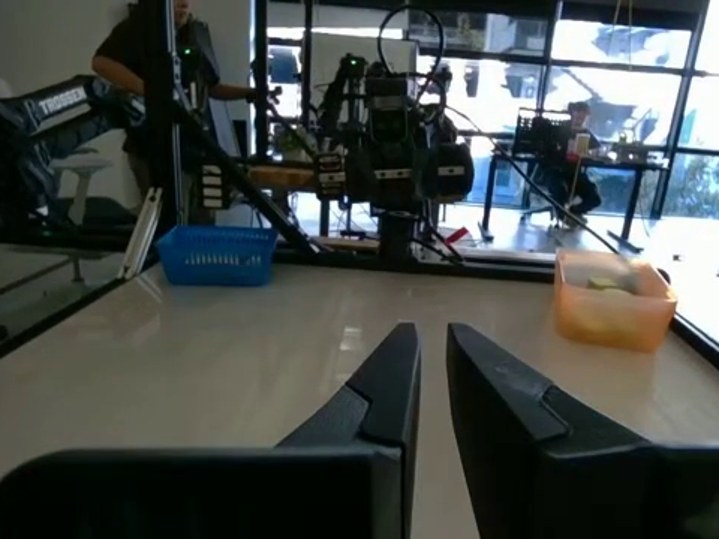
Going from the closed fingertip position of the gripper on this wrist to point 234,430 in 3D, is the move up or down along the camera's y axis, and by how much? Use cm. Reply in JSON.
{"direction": "down", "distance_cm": 10.5}

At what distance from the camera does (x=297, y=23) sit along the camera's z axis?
3556 mm

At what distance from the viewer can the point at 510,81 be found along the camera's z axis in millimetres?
3965

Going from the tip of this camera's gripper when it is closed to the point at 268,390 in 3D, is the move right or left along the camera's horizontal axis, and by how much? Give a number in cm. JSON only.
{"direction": "left", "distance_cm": 9.7}

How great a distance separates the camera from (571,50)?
3865mm

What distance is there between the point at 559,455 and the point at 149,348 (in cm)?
50.3

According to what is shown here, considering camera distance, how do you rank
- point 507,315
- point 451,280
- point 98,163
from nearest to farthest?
point 507,315
point 451,280
point 98,163

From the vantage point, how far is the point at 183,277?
2.160 feet

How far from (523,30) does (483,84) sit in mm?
526

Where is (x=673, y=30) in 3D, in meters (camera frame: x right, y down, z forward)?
(2.567, -1.954, 3.732)

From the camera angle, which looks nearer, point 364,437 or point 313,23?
point 364,437

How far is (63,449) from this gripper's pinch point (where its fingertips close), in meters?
0.347

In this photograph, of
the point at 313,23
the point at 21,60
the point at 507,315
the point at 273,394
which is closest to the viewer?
the point at 273,394

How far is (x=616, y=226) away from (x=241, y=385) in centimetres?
432.6

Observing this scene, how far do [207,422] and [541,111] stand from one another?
4.158 meters

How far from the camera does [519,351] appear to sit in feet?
1.702

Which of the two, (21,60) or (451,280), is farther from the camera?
(21,60)

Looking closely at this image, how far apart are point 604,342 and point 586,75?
4.104m

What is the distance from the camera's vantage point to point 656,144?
3.945 m

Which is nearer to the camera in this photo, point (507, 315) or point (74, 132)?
point (507, 315)

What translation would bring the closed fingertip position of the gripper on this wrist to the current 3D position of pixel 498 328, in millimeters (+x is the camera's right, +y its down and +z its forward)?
(148, 53, 464)

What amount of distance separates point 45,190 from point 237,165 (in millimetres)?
345

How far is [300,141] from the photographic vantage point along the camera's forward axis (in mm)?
1932

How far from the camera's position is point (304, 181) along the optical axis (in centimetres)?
175.6

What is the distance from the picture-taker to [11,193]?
800 mm

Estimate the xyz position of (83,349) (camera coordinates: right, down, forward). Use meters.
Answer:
(-0.265, 0.077, 0.489)

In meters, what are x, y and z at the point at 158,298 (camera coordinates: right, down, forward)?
(-0.246, 0.036, 0.620)
